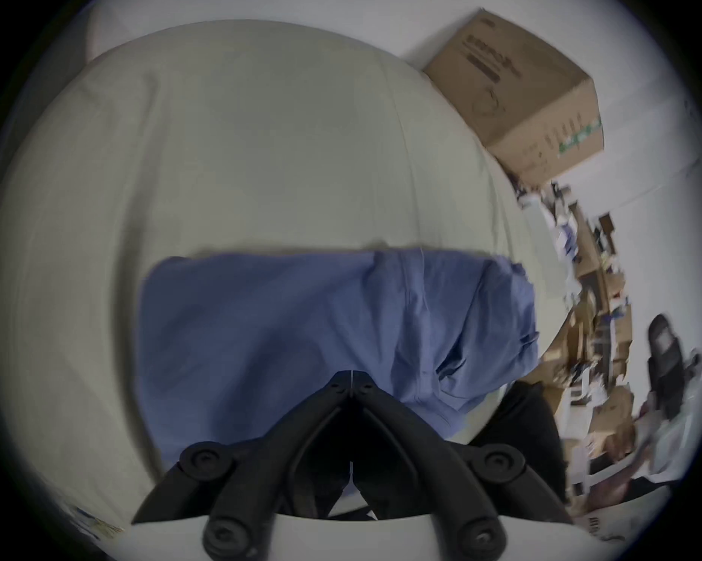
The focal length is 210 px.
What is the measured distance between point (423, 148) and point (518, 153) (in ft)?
1.897

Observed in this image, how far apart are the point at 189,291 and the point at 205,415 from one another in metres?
0.079

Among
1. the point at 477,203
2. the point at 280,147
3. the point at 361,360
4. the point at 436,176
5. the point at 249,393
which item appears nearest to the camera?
the point at 249,393

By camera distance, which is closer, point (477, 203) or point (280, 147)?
point (280, 147)

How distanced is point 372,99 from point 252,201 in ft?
0.997

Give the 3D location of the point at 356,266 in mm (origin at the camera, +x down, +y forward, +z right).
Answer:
(-11, 167, 4)

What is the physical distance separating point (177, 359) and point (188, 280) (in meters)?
0.051

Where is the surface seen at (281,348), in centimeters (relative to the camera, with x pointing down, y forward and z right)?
(4.5, 13.1, -4.5)

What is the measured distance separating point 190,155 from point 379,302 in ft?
0.670

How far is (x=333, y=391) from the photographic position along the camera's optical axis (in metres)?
0.085

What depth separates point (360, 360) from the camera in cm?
15.0

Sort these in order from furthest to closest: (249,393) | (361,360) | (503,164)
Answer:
(503,164) → (361,360) → (249,393)

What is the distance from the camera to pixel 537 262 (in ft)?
1.452

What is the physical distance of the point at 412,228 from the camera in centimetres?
21.7

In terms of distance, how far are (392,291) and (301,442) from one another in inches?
5.13

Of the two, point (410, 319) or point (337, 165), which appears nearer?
point (410, 319)

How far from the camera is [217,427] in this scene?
0.316 feet

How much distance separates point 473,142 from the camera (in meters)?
0.484

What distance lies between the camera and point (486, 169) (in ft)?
1.459

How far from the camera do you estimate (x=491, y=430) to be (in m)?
0.216

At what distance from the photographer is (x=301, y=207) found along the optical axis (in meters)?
0.164

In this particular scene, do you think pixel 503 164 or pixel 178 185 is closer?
pixel 178 185

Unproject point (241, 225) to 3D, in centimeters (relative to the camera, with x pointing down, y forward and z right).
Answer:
(-4.0, 13.8, -7.9)
